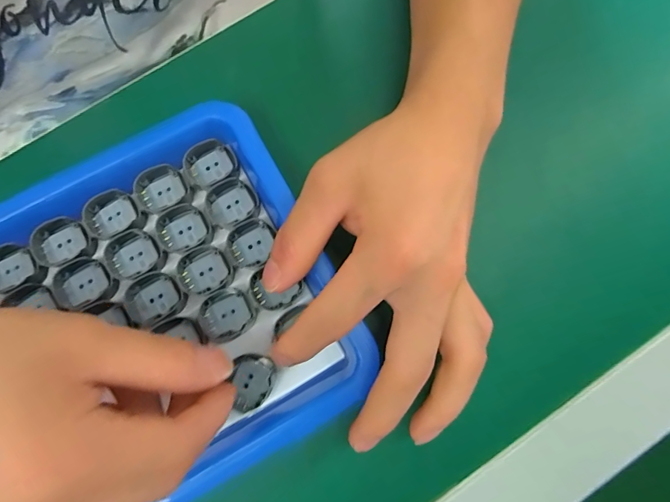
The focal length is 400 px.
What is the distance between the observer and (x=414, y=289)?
162mm

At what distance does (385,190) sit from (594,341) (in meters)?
0.398

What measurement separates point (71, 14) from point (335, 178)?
17.0 centimetres

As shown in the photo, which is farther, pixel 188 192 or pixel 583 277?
pixel 583 277

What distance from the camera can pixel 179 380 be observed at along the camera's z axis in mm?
155

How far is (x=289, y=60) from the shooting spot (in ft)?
0.837

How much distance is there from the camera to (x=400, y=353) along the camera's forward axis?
6.72 inches

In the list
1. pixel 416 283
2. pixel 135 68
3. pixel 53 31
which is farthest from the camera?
pixel 135 68

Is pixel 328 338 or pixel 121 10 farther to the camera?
pixel 121 10

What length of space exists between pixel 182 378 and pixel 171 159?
0.123m

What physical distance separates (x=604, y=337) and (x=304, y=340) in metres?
0.396

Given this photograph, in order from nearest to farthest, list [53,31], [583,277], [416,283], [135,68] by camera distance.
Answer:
1. [416,283]
2. [53,31]
3. [135,68]
4. [583,277]

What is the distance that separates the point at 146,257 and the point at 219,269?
0.133 feet

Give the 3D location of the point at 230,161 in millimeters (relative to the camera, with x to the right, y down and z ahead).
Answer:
(-59, -51, 229)

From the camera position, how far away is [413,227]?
0.157 metres

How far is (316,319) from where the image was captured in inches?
6.72

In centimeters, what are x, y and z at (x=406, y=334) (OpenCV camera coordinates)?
(3.0, 3.5, 16.9)

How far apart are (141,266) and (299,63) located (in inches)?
6.12

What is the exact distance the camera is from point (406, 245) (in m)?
0.153

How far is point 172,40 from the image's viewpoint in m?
0.249

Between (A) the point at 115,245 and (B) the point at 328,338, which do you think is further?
(A) the point at 115,245

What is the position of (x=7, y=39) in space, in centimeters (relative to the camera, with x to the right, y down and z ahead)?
(-16.7, -10.8, 20.6)

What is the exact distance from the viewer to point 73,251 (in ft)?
0.721
